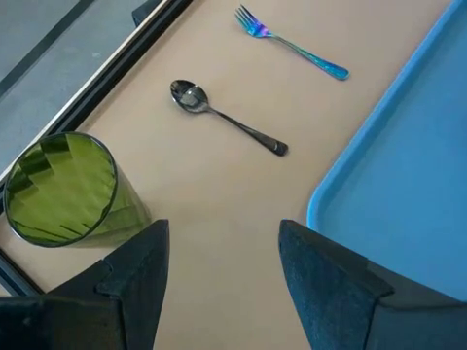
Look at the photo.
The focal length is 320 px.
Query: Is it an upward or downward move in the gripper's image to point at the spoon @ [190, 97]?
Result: up
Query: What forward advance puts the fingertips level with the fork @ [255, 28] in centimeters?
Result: 40.1
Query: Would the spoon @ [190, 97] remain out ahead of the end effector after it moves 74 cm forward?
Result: no
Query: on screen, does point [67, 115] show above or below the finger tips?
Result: above
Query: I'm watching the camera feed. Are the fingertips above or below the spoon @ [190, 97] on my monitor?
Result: below
